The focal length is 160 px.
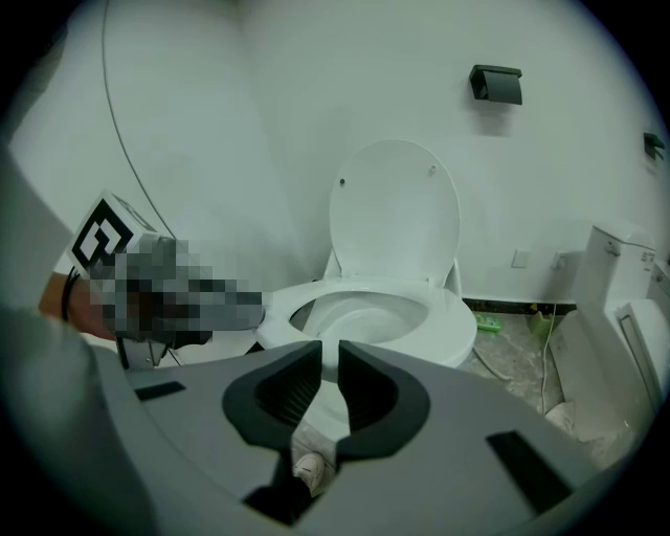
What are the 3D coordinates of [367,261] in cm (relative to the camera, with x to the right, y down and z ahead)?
(10.6, -1.4, 49.8)

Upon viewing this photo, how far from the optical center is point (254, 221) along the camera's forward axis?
77.4 centimetres

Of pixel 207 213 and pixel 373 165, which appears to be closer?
pixel 373 165

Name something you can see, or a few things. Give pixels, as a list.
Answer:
- white ring (450, 326)

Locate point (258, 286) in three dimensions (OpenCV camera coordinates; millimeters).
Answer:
(-428, 116, 827)

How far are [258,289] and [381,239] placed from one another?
0.711 m

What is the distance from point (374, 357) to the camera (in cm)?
8.1

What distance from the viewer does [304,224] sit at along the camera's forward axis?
965 mm

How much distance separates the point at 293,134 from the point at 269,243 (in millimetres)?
614

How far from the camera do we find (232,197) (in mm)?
653

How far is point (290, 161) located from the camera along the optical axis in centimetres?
77.3

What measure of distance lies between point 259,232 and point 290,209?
0.262 meters

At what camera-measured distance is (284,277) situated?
98.5 cm

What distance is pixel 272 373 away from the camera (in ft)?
0.204

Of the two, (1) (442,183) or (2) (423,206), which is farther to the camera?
(2) (423,206)

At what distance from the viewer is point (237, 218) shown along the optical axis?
0.690 m

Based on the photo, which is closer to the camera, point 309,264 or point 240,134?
point 240,134

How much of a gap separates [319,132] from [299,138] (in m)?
0.122
